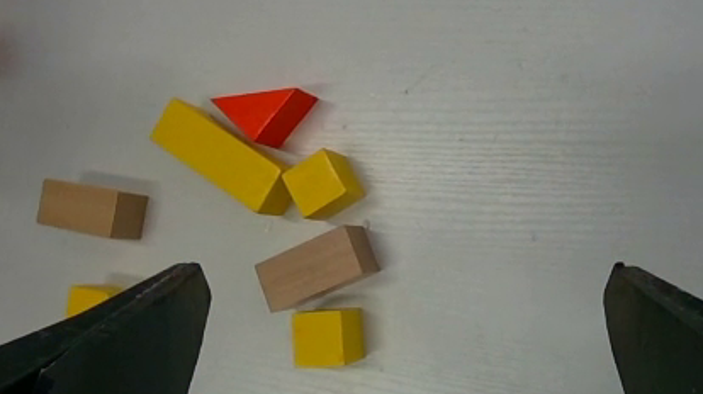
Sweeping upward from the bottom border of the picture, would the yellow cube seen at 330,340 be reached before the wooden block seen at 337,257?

yes

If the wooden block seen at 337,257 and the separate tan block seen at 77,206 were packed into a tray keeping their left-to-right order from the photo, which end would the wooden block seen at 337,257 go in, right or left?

right

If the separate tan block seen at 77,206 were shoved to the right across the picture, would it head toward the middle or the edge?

the middle

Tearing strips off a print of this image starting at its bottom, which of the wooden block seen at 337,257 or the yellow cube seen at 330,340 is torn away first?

the yellow cube

